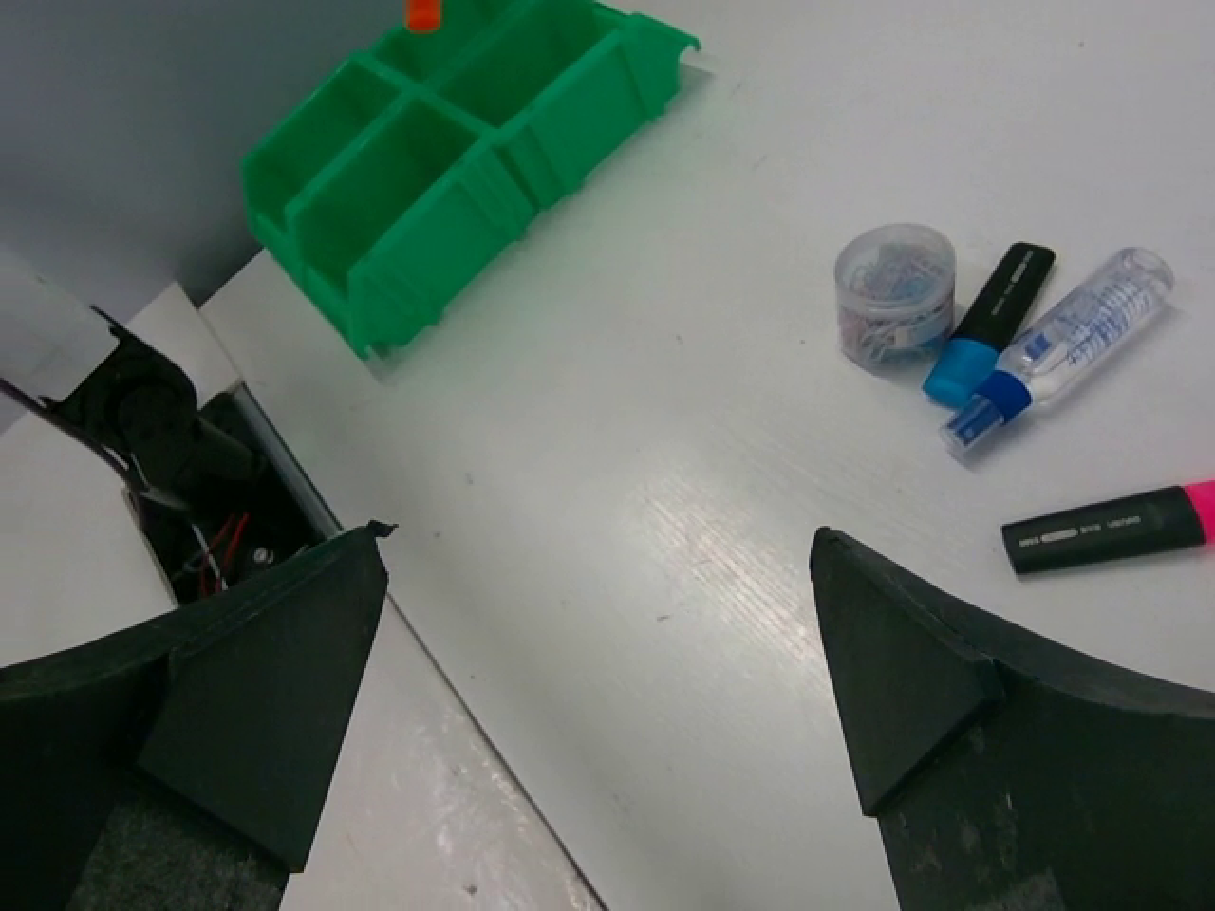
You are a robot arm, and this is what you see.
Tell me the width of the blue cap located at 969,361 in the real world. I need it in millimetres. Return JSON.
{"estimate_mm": 23}
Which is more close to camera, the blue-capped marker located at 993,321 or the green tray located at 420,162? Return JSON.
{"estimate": "blue-capped marker"}
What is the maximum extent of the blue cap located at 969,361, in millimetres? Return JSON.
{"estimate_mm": 37}
